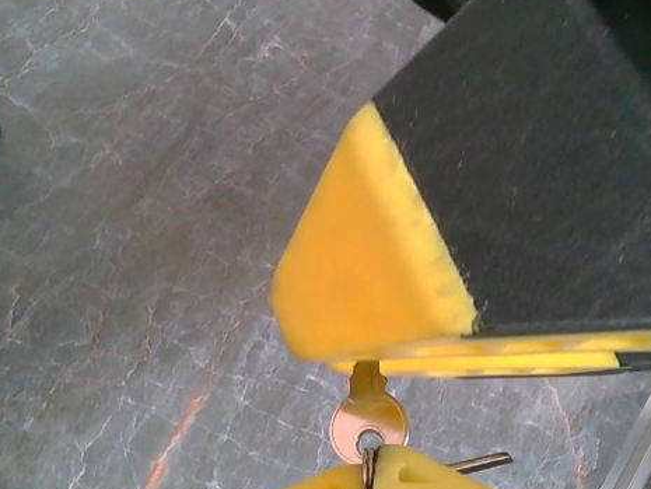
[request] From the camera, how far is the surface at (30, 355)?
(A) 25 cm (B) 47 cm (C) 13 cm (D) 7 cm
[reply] (A) 25 cm
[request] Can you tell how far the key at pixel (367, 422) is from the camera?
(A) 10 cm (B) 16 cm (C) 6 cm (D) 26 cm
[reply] (A) 10 cm
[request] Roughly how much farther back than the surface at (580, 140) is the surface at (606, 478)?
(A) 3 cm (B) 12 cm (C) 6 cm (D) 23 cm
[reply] (D) 23 cm
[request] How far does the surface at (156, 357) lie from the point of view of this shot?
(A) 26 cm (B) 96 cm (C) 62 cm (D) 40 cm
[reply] (A) 26 cm
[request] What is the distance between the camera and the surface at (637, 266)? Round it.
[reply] 6 cm.
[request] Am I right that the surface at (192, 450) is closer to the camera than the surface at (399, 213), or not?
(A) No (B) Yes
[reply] (A) No
